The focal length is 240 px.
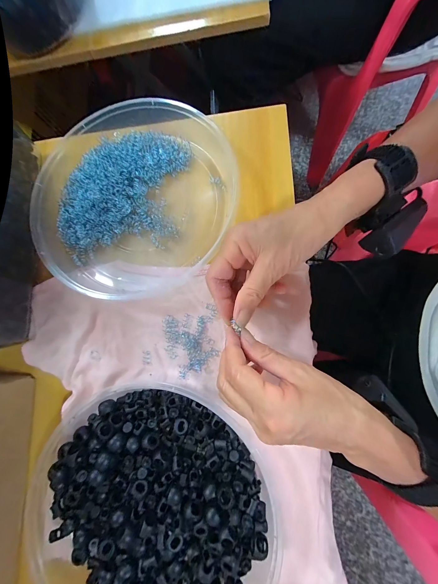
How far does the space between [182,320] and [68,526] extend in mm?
236

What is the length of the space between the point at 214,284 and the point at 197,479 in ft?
0.616

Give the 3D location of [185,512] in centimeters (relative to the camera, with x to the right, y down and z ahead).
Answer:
(-3.1, 20.4, 22.3)

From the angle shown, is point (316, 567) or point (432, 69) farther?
point (432, 69)

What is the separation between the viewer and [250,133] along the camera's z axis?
290mm

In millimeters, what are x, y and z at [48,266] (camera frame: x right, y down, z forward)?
(-184, -28, 259)

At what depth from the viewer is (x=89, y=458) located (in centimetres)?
24.0

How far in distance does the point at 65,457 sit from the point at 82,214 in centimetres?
25.9

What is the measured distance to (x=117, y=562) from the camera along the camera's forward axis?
0.231 meters

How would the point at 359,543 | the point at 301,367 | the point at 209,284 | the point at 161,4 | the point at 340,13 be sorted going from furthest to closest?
the point at 359,543 → the point at 340,13 → the point at 161,4 → the point at 209,284 → the point at 301,367

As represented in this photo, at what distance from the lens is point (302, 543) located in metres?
0.229

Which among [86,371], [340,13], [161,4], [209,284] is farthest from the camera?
[340,13]

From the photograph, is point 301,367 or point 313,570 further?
point 313,570

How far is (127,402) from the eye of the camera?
0.254m

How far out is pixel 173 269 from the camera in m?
0.279

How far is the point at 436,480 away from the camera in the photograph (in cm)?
17.2

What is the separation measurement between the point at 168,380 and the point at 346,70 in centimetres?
68.2

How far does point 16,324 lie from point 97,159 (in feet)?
0.697

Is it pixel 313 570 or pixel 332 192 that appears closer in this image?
pixel 332 192

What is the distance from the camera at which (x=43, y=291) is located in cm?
29.7

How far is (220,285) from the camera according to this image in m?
0.214

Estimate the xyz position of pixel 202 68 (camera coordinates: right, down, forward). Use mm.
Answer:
(-38, -496, 533)

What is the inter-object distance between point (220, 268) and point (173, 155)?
0.175 m
